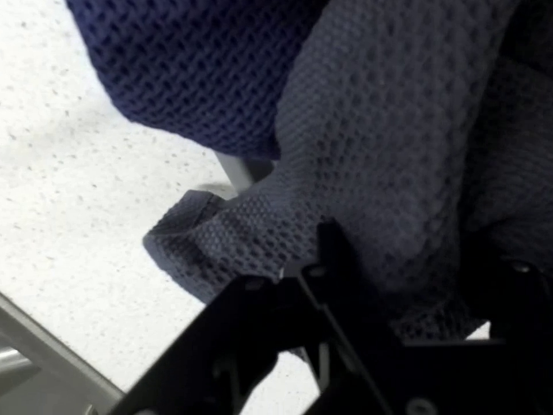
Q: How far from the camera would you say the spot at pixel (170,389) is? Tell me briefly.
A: Its depth is about 84 mm.
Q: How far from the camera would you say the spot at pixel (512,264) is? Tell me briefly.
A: Its depth is about 113 mm.
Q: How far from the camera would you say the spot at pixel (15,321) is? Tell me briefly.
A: Its depth is about 344 mm.
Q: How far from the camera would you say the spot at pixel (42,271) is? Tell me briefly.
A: Its depth is about 305 mm.
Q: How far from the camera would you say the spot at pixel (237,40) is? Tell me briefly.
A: Its depth is about 134 mm.
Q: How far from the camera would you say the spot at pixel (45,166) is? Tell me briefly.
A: Its depth is about 250 mm.
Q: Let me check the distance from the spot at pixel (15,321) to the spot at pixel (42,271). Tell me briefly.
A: roughly 70 mm
